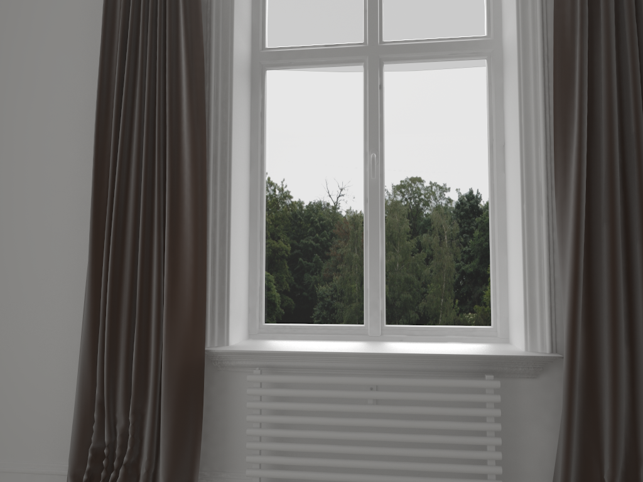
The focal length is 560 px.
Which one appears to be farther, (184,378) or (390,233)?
(390,233)

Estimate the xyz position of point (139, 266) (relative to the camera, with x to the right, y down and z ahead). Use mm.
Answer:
(-672, 94, 2059)

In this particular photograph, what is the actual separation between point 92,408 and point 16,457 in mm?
450

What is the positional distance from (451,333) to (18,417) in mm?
1798

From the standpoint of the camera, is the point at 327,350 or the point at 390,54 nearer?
the point at 327,350

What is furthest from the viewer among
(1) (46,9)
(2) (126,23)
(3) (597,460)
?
(1) (46,9)

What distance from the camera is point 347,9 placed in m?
2.55

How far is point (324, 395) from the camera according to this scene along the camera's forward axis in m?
1.97

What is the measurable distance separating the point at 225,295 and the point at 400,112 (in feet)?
3.65

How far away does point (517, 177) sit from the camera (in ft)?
6.99

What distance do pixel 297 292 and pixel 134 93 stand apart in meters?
1.07

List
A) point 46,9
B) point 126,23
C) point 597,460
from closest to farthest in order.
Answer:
point 597,460 → point 126,23 → point 46,9

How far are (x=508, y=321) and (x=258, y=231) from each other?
1140mm

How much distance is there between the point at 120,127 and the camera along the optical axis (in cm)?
212

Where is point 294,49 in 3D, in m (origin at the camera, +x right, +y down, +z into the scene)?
(-0.12, -0.87, 2.53)

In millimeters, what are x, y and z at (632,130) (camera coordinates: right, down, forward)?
(1048, -372, 1880)

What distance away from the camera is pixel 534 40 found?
2.08m

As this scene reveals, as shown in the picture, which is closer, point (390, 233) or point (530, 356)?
point (530, 356)

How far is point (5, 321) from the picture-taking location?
7.46 ft

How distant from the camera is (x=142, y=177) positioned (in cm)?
209

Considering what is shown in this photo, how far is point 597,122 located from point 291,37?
1.38m

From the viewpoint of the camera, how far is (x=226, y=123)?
2.23m

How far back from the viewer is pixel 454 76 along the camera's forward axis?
2461 millimetres
